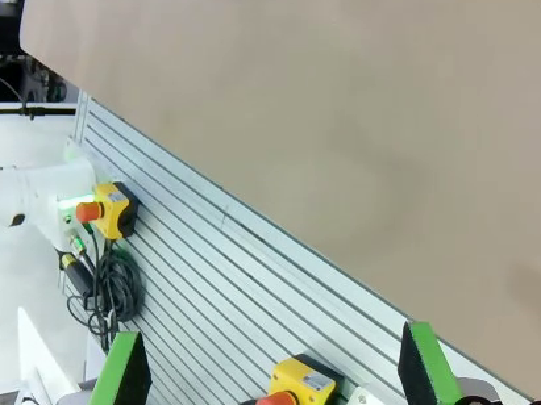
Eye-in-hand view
The camera depth at point column 51, row 304 is 1.72 m.
Point column 523, row 383 and point column 338, row 201 sit about 0.20 m from each other.
From the viewpoint of this photo, point column 523, row 383 is 0.29 m away.
Point column 313, row 67 sits 0.39 m from the camera.
The offset in depth of point column 338, row 201 relative to point column 444, row 97 is 0.07 m.
